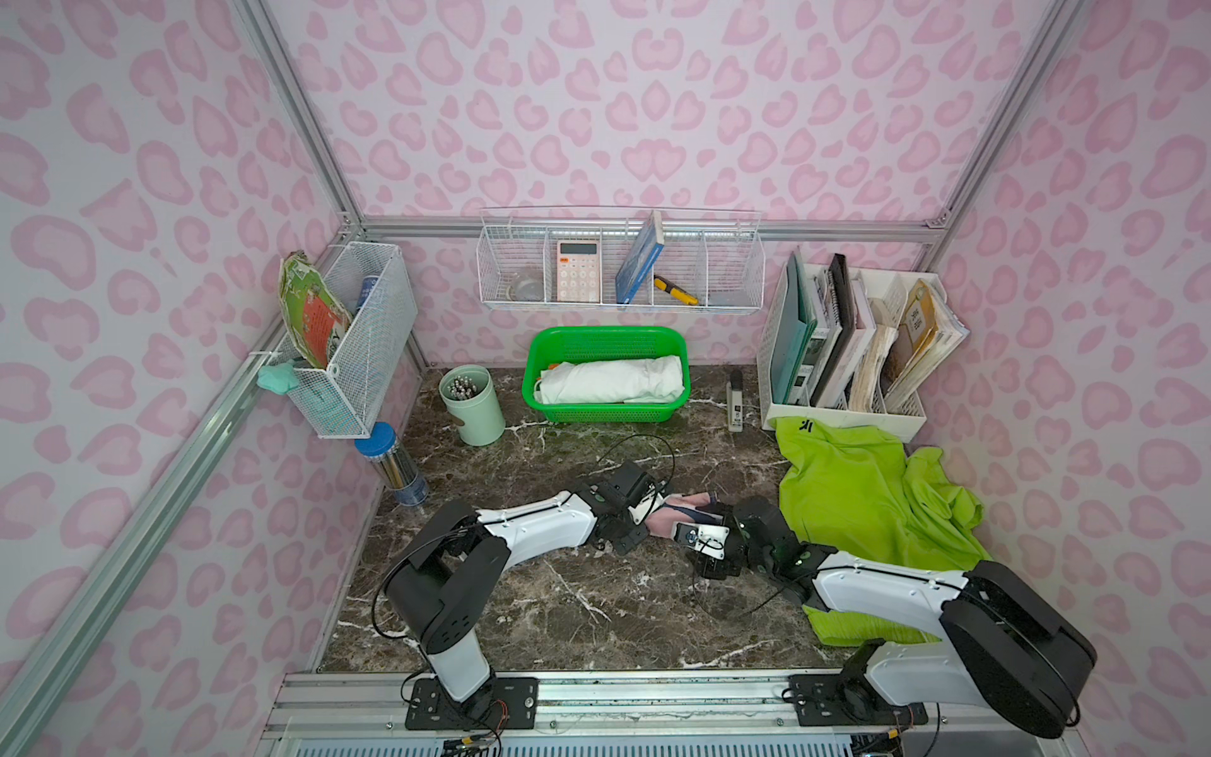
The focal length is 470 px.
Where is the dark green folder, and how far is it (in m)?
(797, 325), 0.871 m
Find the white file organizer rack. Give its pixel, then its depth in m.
(838, 345), 0.914 m
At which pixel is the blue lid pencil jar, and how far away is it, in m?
(383, 446), 0.834 m
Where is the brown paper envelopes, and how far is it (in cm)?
(929, 334), 92.9 cm
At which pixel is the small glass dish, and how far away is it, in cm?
(527, 288), 95.5 cm
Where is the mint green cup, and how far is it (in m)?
(468, 391), 0.944 m
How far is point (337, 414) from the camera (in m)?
0.772
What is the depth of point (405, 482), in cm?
92.8
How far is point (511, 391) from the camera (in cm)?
118.7
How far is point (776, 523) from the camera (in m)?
0.675
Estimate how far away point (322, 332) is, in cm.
79.1
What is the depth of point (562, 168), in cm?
90.5
